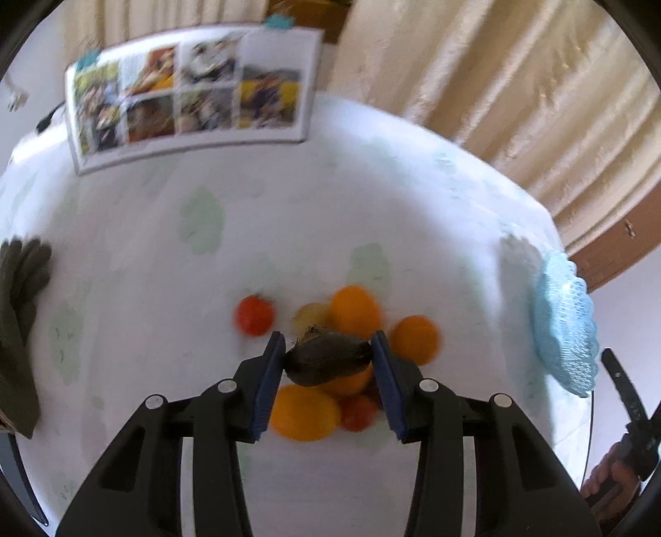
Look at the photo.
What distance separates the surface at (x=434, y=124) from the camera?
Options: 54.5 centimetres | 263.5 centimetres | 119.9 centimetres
54.5 centimetres
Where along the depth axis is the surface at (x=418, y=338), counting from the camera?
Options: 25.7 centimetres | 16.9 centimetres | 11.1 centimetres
16.9 centimetres
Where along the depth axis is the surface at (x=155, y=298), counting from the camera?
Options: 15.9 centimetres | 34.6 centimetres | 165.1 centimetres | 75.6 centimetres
15.9 centimetres
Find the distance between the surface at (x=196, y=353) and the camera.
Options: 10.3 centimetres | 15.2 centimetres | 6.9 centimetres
15.2 centimetres
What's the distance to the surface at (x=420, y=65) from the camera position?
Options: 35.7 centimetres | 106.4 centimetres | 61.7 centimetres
35.7 centimetres
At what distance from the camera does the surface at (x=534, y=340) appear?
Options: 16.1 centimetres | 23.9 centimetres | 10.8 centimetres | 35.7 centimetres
23.9 centimetres
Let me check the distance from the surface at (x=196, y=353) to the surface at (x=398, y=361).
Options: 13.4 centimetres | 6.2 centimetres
13.4 centimetres
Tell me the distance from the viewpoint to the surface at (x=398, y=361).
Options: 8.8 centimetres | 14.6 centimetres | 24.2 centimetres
8.8 centimetres
